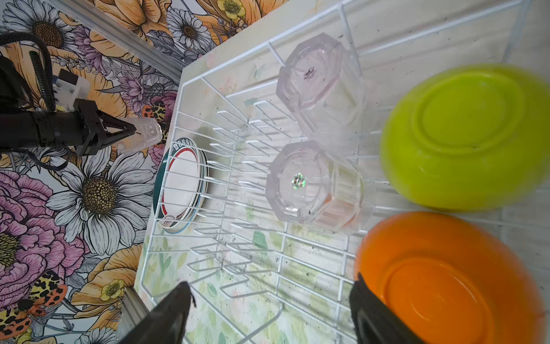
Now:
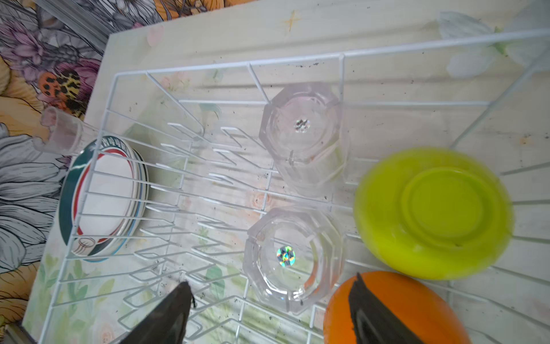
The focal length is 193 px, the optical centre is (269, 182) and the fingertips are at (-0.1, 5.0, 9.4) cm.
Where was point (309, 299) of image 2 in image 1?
[319, 214]
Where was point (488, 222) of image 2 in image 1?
[511, 115]
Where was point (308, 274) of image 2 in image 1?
[316, 192]
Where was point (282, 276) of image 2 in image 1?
[296, 201]
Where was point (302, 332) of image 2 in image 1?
[335, 281]
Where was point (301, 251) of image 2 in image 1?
[311, 175]
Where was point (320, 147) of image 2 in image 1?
[324, 85]
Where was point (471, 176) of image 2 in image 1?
[486, 75]
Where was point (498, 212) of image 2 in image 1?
[521, 102]
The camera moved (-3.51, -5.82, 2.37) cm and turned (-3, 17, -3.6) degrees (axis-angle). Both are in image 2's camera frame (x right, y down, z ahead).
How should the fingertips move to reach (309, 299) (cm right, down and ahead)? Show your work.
In image 1: (319, 214)
Lens distortion: small
With the camera's turn undone = (319, 214) rotated by (3, -17, 3.6) degrees = (259, 204)
Disparity in y = 204 - 299 = -95 px
Pixels from centre = 204 - 182 = 22 px
Depth = (focal length * move down - pixels from centre * move ahead) / disparity = (193 * (-5.82) - 22 * 2.37) / (-95) = (-1123.26 - 52.14) / (-95) = -1175.4 / (-95) = 12.4 cm
Right of the camera ~ 2.6 cm
Down from the camera ~ 7.1 cm
Offset = (right, down, depth) - fingertips = (2.6, 7.1, 12.4) - (-0.1, 5.0, 9.4) = (2.7, 2.1, 3.0) cm
Between the fingers? no
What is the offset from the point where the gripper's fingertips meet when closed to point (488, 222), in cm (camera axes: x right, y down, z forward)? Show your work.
In image 1: (511, 115)
Lens distortion: small, but non-square pixels can throw off triangulation
Depth ~ 12.3 cm
Right of the camera ~ 14.1 cm
Down from the camera ~ 2.3 cm
Offset = (right, down, depth) - fingertips = (14.1, 2.3, 12.3) - (-0.1, 5.0, 9.4) = (14.2, -2.7, 2.9) cm
Between the fingers? no
